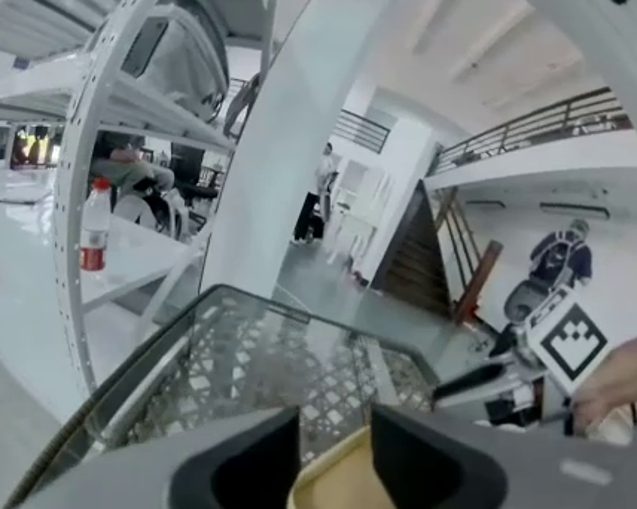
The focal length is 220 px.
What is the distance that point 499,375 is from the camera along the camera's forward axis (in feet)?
0.563

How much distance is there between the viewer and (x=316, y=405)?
315 millimetres

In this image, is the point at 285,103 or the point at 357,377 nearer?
the point at 357,377

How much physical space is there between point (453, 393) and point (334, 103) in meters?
0.702

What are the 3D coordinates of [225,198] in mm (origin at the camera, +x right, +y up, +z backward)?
(-266, 167, -632)

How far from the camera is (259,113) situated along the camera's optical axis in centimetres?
58.4

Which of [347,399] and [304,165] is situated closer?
[347,399]

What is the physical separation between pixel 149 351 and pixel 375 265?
8.059 feet

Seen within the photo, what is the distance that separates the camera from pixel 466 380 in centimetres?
19.8

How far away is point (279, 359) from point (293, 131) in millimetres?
569

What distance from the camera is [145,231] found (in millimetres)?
758

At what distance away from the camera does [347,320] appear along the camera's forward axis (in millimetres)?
1699

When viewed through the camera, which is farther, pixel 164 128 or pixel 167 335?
pixel 164 128

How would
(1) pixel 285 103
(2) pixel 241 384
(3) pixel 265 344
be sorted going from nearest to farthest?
(2) pixel 241 384 → (3) pixel 265 344 → (1) pixel 285 103

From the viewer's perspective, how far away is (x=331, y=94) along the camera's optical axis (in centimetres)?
56.8

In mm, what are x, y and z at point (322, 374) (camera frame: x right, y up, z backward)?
(7, -233, -397)

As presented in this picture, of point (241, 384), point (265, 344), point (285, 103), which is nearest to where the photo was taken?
point (241, 384)

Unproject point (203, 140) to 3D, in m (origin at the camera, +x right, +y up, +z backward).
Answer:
(-0.391, 0.405, -0.715)

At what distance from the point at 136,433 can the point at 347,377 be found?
1.239ft

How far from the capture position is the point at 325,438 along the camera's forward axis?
25.7 cm

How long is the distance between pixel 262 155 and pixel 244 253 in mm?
283

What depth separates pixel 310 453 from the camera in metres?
0.226

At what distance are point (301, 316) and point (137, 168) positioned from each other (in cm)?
118.5
